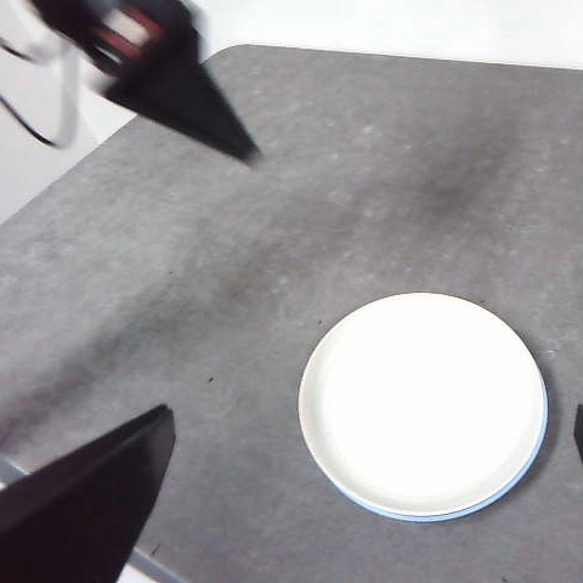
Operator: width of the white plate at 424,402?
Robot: 7.9 inches
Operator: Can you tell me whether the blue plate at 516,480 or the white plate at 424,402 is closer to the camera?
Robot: The blue plate
